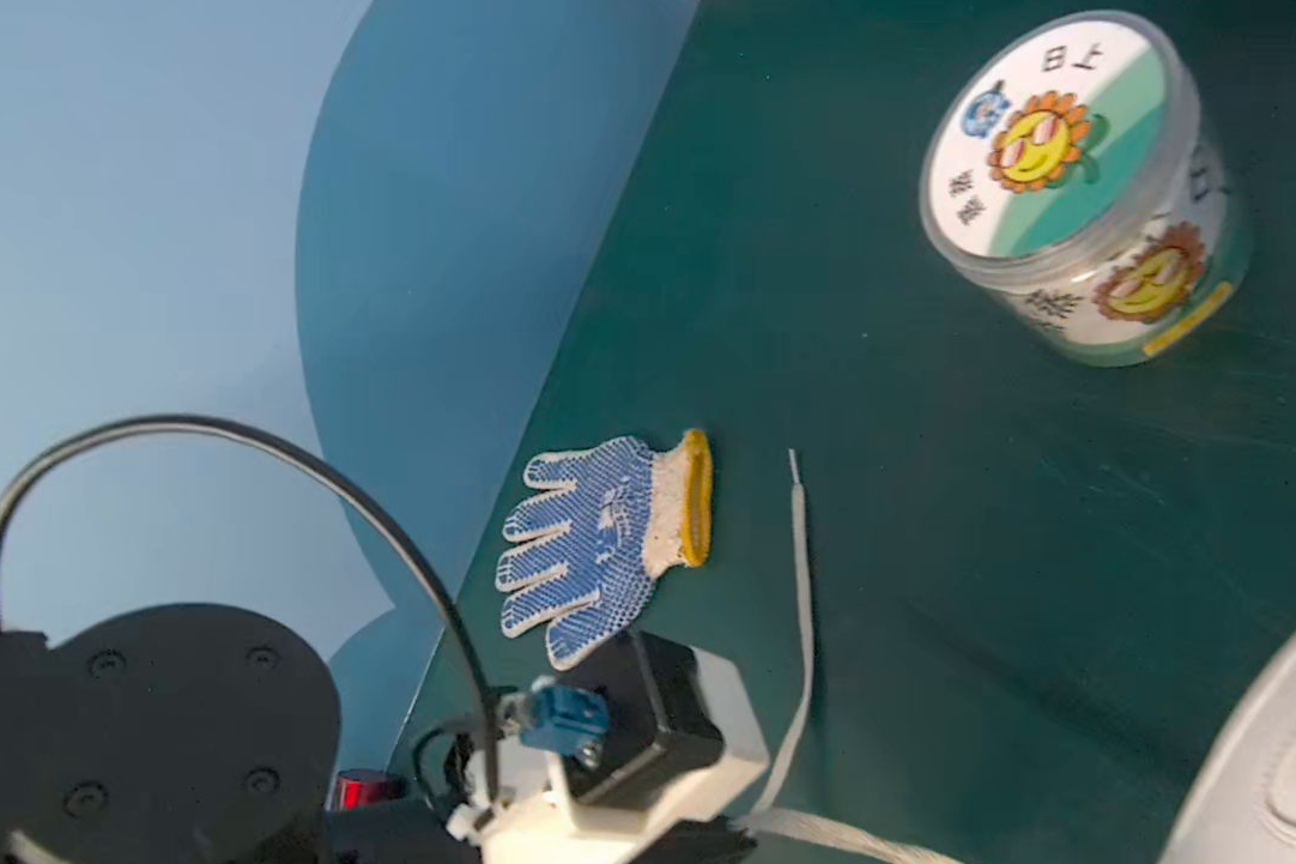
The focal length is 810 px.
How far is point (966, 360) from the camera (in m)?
0.357
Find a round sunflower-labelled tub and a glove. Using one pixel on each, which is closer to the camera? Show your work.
Round sunflower-labelled tub: pixel (1078, 200), depth ~ 24.2 cm
Glove: pixel (616, 519), depth ~ 50.4 cm
Depths: 24.2 < 50.4
Closer: round sunflower-labelled tub
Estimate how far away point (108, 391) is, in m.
0.535
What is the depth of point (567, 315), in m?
0.680
